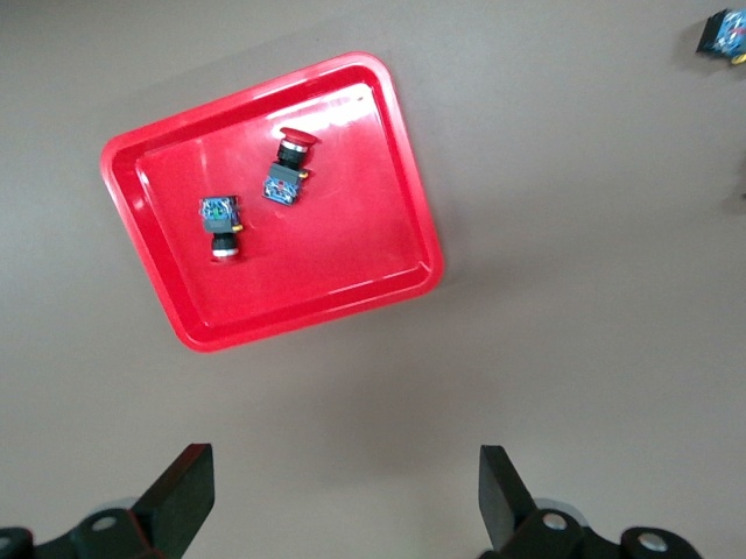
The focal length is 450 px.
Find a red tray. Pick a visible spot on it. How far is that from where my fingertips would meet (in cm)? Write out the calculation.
Where the fingertips would meet: pixel (348, 455), depth ~ 16.4 cm
Red tray: pixel (353, 249), depth ~ 53.1 cm
Ahead = object depth - fingertip depth = 53.1 - 16.4 = 36.7 cm
Right of the fingertips ~ -1.6 cm
Down from the fingertips ~ -10.3 cm
Distance = sqrt(ahead**2 + right**2 + down**2) = sqrt(36.7**2 + (-1.6)**2 + (-10.3)**2) = 38.2 cm
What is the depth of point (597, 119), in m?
0.476
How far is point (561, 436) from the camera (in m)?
0.587
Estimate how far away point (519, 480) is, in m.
0.125
